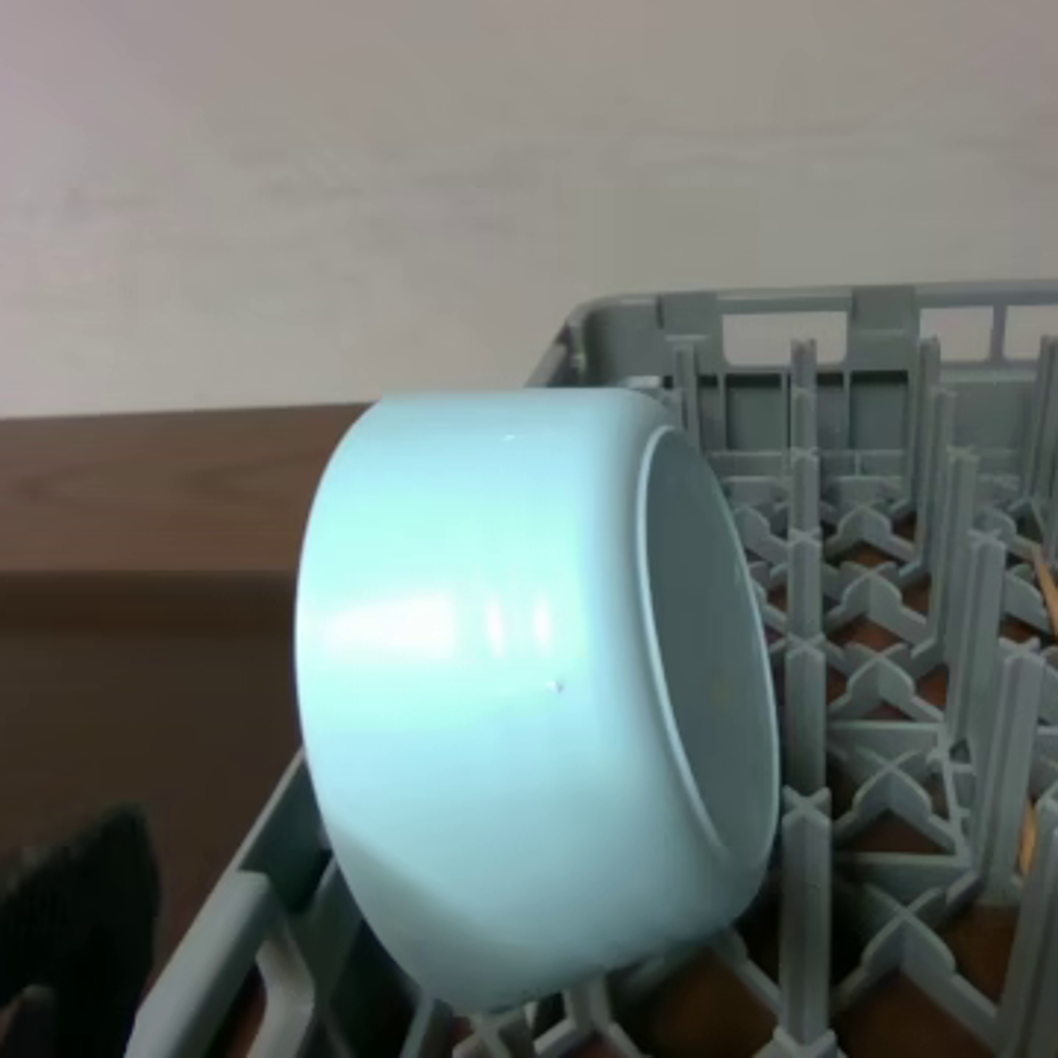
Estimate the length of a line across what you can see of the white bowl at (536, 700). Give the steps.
Physical size ≈ 9.8 cm
Edge pixels: (474, 394), (590, 974)
Apparent size = √((590 - 474)² + (974 - 394)²) = 591 px
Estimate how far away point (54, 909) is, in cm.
8.5
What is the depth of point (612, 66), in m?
0.53
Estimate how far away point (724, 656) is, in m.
0.17
